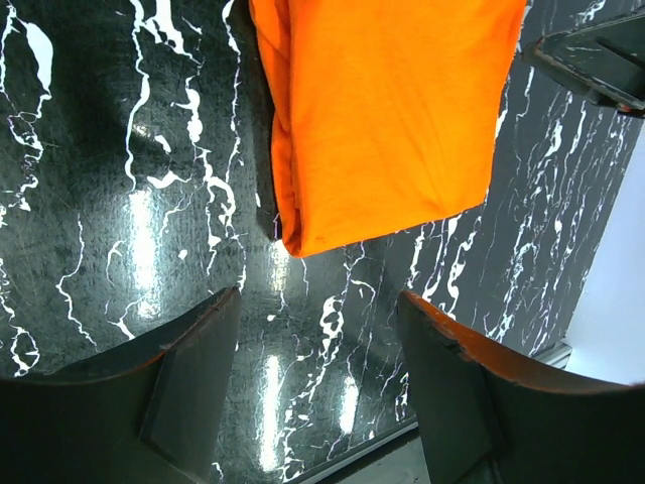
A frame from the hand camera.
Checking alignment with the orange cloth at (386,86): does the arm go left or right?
right
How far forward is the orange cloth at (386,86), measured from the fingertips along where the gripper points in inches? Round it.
7
